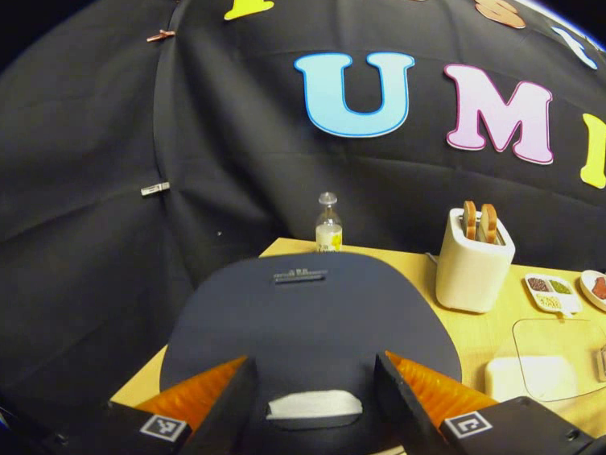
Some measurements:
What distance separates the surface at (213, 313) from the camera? Its depth is about 18.8 centimeters.
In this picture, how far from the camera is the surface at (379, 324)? It's roughly 16.9 centimeters from the lens.
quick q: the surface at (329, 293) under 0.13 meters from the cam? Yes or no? no
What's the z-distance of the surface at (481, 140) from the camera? About 52.9 centimeters.
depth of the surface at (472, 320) About 38.9 centimeters from the camera.
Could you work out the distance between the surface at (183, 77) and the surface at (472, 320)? roughly 113.8 centimeters
